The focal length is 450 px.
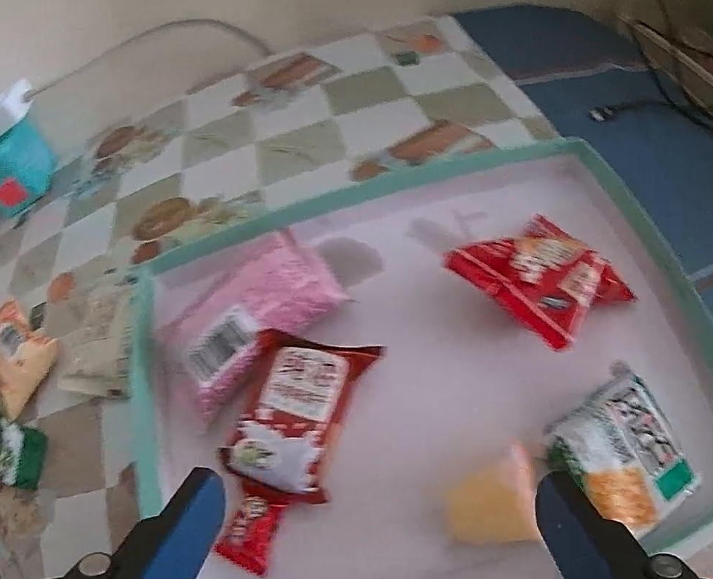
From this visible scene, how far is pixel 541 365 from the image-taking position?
0.210m

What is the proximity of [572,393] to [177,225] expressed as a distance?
0.287m

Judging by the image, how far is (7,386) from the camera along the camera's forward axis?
0.237m

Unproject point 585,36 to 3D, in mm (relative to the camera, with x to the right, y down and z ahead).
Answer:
(243, -288, 389)

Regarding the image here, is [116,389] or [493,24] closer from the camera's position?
[116,389]

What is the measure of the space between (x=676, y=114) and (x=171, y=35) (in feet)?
1.626

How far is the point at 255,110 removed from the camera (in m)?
0.382

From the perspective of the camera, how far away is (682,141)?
0.287 meters

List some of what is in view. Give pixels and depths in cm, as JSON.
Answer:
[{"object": "green-and-white packet", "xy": [623, 446], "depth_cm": 15.6}, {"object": "red chip bag", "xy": [542, 280], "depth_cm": 19.2}, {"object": "small red bar", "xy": [252, 527], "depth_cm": 17.7}, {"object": "yellow jelly cup", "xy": [487, 501], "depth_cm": 15.3}, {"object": "red milk-biscuit packet", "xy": [295, 412], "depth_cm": 19.2}, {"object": "pink packet", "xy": [252, 317], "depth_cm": 21.2}]

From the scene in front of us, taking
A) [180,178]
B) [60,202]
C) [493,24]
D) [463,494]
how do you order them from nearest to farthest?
1. [463,494]
2. [180,178]
3. [60,202]
4. [493,24]

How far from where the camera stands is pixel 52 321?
29.4 centimetres

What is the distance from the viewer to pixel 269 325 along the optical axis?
0.696ft

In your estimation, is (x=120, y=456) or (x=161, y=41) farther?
(x=161, y=41)

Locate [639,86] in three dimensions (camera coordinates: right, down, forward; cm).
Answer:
(25.9, -20.2, 33.0)

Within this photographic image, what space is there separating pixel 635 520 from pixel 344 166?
0.279m

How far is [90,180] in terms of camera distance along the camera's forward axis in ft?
1.276

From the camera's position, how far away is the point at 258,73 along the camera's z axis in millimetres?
411

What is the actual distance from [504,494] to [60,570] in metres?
0.262
